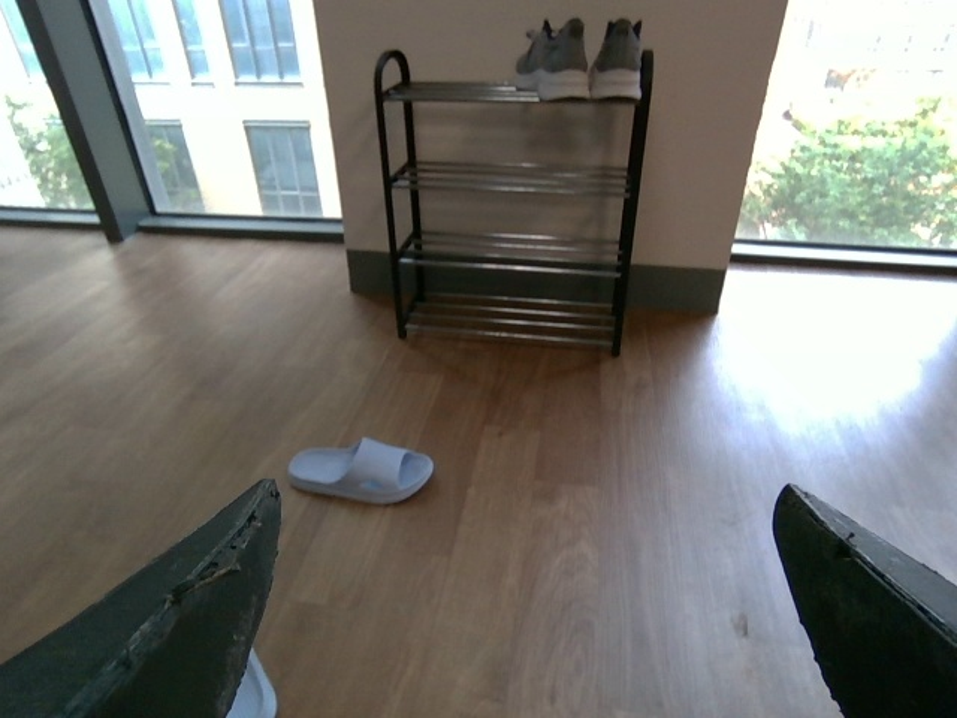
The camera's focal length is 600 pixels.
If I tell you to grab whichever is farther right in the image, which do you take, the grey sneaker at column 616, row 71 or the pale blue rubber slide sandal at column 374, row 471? the grey sneaker
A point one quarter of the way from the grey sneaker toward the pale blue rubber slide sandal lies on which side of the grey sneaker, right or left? left
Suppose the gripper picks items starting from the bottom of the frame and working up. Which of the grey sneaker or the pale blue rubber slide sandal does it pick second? the grey sneaker
